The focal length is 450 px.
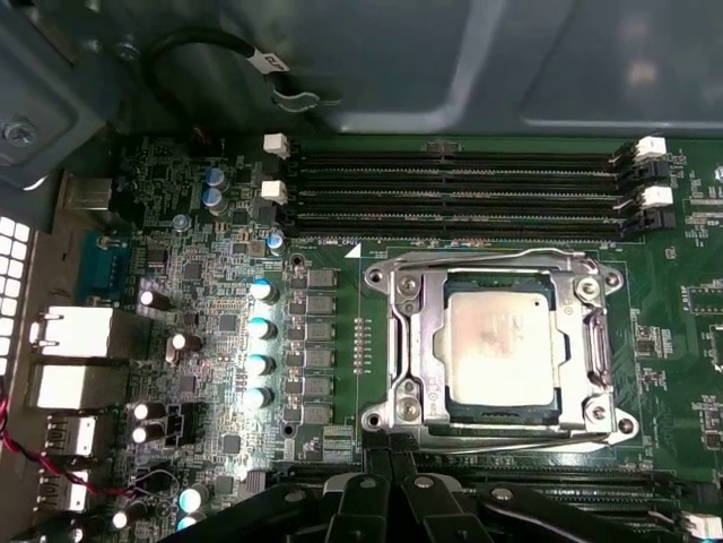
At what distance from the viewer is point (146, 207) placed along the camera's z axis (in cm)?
18.9

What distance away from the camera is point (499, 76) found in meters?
0.158

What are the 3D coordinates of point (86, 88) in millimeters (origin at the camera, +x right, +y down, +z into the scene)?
(-84, -58, 135)

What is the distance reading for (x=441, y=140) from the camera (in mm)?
191

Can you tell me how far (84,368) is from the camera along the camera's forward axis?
148 millimetres

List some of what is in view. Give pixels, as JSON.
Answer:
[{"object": "thin wire locking levers", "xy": [486, 258]}]

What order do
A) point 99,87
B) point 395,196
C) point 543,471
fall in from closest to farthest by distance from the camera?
point 99,87
point 543,471
point 395,196

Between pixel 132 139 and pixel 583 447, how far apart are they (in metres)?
0.224

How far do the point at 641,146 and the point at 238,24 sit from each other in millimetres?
154

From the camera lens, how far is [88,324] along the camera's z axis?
150 millimetres

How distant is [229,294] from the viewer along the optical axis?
18.1 cm

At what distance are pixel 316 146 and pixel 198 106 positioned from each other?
5.0 centimetres

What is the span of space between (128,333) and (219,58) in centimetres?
10.3

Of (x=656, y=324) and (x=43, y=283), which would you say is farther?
(x=656, y=324)

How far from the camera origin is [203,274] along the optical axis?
0.599 feet

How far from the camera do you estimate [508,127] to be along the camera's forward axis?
0.189 metres

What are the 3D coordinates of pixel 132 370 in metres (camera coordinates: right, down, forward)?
(-0.090, 0.037, 0.175)
